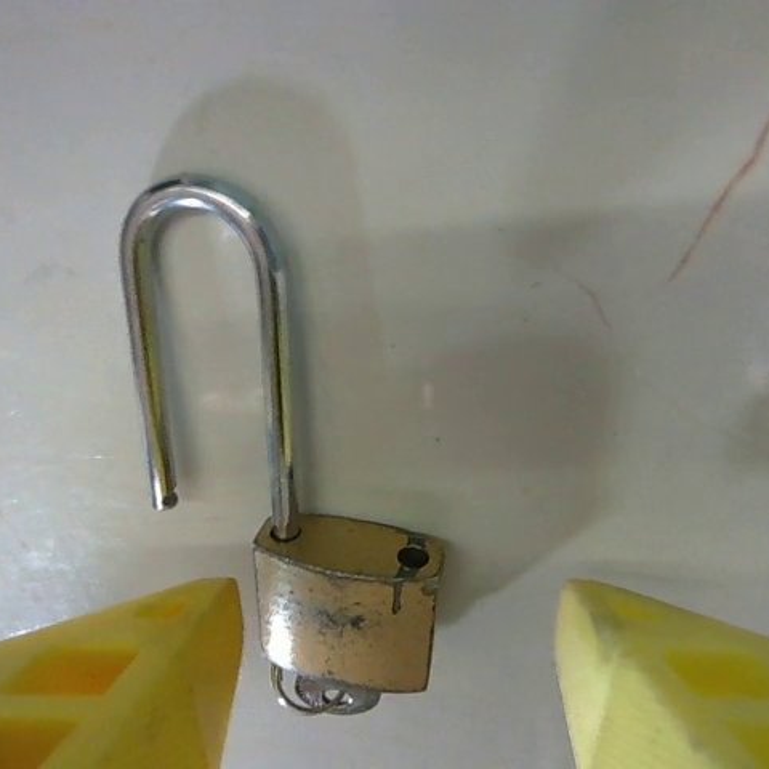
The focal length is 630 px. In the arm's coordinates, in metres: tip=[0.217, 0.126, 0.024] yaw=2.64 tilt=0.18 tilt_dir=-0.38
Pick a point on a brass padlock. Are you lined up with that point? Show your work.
Brass padlock: pixel (348, 585)
Going straight down, the gripper lands at: (403, 603)
Gap right in the picture ≈ -0.008 m
Gap up in the picture ≈ 0.002 m
Picture right, in the arm's axes = (cos(yaw), sin(yaw)) = (cos(2.64), sin(2.64)) = (-0.877, 0.481)
Picture up, in the arm's axes = (-sin(yaw), cos(yaw)) = (-0.481, -0.877)
Move = gap right · picture right + gap up · picture up = -0.008 · (-0.877, 0.481) + 0.002 · (-0.481, -0.877) = (0.006, -0.006) m
Goal = tip + move = (0.217, 0.126) + (0.006, -0.006) = (0.223, 0.120) m
Length of the move = √(0.006² + (-0.006)²) = 0.008 m
Lined up (within 0.02 m)? 0.008 < 0.02, so yes
